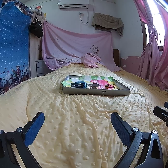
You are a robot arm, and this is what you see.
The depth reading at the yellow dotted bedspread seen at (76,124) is 0.19 m.
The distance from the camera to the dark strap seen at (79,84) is 0.33 m.
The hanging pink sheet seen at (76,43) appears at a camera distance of 1.65 m.
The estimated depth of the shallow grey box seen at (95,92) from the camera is 0.35 m.
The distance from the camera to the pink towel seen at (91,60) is 1.37 m.
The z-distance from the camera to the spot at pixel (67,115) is 0.21 m.
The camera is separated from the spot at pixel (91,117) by 0.22 m.
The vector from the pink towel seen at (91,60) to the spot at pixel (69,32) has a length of 0.95 m.
